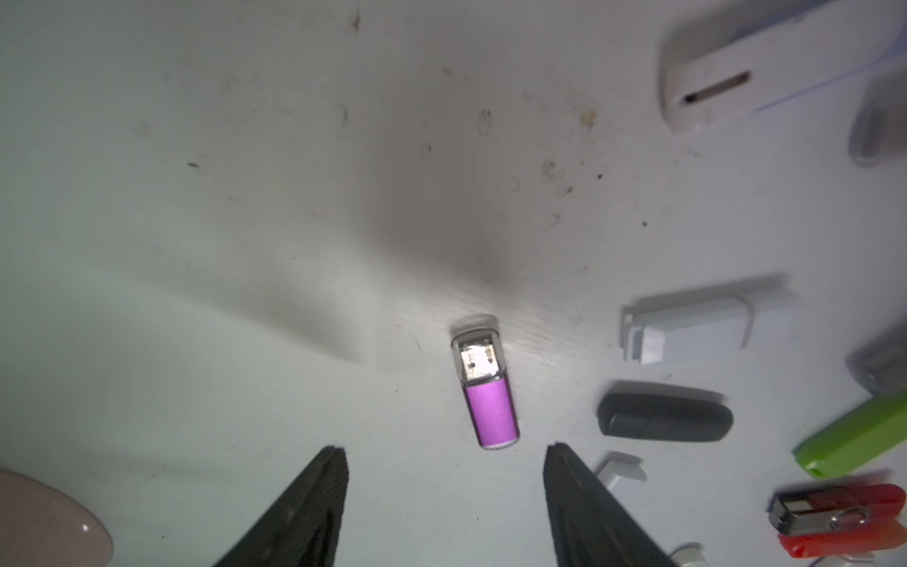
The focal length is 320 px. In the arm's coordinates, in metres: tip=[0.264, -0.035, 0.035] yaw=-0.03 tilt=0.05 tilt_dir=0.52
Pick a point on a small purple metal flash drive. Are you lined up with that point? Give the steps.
Small purple metal flash drive: pixel (485, 392)
Going straight down, the gripper lands at: (447, 385)
Offset right in the image ~ 0.013 m
Offset up in the image ~ 0.003 m
Image right, in the arm's axes = (cos(yaw), sin(yaw)) = (cos(-0.03), sin(-0.03)) = (1.000, -0.030)
Image up, in the arm's axes = (-sin(yaw), cos(yaw)) = (0.030, 1.000)
Move = offset right * image right + offset up * image up = 0.013 * (1.000, -0.030) + 0.003 * (0.030, 1.000) = (0.013, 0.003) m
Target = tip + move = (0.264, -0.035) + (0.013, 0.003) = (0.277, -0.032) m
Distance to move = sqrt(0.013**2 + 0.003**2) = 0.013 m
Lined up (within 0.02 m)? 0.013 < 0.02, so yes
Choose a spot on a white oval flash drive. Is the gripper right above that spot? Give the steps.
White oval flash drive: pixel (785, 64)
Going straight down, the gripper lands at: (447, 385)
Offset right in the image ~ 0.084 m
Offset up in the image ~ 0.098 m
Image right, in the arm's axes = (cos(yaw), sin(yaw)) = (cos(-0.03), sin(-0.03)) = (1.000, -0.030)
Image up, in the arm's axes = (-sin(yaw), cos(yaw)) = (0.030, 1.000)
Move = offset right * image right + offset up * image up = 0.084 * (1.000, -0.030) + 0.098 * (0.030, 1.000) = (0.087, 0.095) m
Target = tip + move = (0.264, -0.035) + (0.087, 0.095) = (0.351, 0.060) m
Distance to move = sqrt(0.087**2 + 0.095**2) = 0.129 m
Lined up (within 0.02 m)? 0.129 >= 0.02, so no
